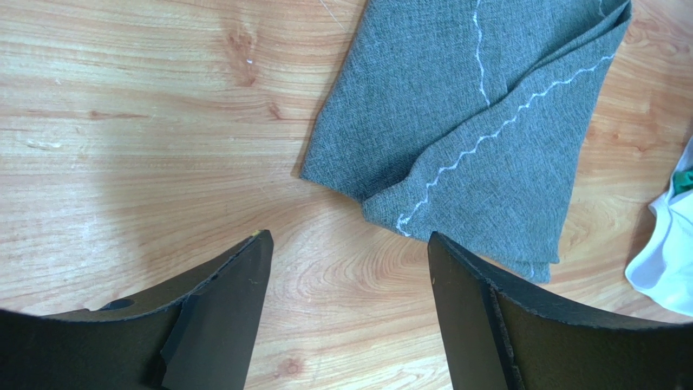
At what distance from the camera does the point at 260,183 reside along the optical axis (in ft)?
0.591

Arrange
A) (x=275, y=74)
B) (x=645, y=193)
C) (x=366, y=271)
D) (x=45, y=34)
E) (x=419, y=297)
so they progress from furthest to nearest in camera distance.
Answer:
(x=645, y=193) → (x=419, y=297) → (x=366, y=271) → (x=275, y=74) → (x=45, y=34)

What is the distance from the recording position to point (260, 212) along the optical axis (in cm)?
18.1

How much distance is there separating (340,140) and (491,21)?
0.488 ft

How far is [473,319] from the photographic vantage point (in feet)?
0.316

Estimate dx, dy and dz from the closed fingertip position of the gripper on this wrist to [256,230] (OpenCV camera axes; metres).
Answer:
(-0.048, -0.002, 0.032)

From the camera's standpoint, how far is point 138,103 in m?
0.150

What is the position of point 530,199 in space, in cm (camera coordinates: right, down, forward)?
(14.3, 0.1, 27.8)

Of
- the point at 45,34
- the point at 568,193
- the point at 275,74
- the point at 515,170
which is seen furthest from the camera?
the point at 568,193

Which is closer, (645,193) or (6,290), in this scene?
(6,290)

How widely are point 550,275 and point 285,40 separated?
29.8 centimetres

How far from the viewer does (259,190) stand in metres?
0.180

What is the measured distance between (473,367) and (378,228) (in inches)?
5.04

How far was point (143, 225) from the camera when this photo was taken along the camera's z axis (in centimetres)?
15.6

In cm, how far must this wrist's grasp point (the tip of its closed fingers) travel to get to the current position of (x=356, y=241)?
6.4

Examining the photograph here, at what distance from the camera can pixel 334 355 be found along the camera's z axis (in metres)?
0.213

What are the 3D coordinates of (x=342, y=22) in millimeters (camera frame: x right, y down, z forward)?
(-5, -97, 193)

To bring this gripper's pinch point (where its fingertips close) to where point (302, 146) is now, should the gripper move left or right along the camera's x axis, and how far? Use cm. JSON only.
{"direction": "left", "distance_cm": 2.5}

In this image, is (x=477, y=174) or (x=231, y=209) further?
(x=477, y=174)

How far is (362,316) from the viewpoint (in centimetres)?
22.0

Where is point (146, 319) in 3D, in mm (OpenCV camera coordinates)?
(-36, 21, 61)

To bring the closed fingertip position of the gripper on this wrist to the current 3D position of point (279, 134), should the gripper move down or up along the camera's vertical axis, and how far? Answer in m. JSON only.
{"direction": "up", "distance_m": 0.052}

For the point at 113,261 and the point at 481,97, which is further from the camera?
the point at 481,97

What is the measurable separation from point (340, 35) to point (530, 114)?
169 mm

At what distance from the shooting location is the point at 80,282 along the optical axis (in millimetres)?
147

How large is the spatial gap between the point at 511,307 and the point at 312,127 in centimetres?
14.3

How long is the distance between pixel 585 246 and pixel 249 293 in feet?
1.142
